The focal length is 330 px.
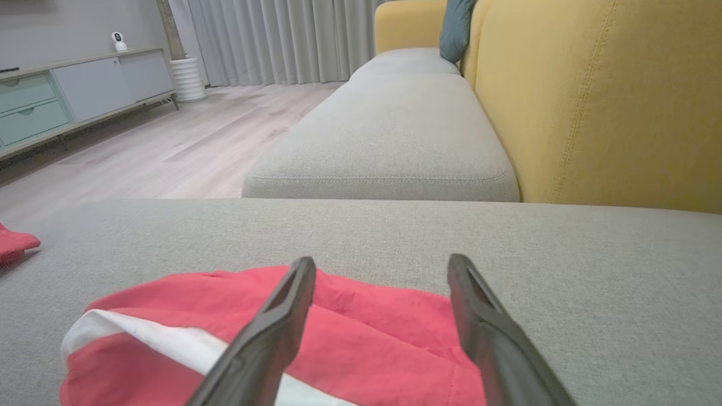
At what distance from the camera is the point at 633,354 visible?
20.6 centimetres

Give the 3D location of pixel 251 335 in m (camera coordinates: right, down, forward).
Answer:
(-0.025, 0.031, 0.075)

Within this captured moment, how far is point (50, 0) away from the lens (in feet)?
7.600

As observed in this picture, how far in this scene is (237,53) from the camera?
12.535 feet

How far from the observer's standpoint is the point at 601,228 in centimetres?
35.2

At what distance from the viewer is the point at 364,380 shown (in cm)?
15.9

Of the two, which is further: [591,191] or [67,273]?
[591,191]

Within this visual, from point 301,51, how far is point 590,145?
3.686 meters

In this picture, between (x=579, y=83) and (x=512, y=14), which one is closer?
(x=579, y=83)

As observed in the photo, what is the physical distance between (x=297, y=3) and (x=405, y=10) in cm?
144.4

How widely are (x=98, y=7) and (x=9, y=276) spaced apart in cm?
319.9

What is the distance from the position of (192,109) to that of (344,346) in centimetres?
331.6

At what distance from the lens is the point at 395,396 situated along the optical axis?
0.152m

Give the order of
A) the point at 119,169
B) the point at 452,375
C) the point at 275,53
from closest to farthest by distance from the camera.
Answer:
1. the point at 452,375
2. the point at 119,169
3. the point at 275,53

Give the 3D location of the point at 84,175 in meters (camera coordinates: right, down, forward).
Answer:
(-1.444, -0.144, 1.772)

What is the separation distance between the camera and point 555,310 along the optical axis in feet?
0.807

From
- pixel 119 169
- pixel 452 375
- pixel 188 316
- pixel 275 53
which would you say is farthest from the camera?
pixel 275 53

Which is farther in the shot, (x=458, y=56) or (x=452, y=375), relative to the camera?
(x=458, y=56)

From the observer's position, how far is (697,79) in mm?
401

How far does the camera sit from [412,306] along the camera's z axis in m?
0.237

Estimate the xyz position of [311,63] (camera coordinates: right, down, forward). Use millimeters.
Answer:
(-521, -1491, 3731)

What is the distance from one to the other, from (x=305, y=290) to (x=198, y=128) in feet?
8.648

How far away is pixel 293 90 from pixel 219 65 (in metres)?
1.069
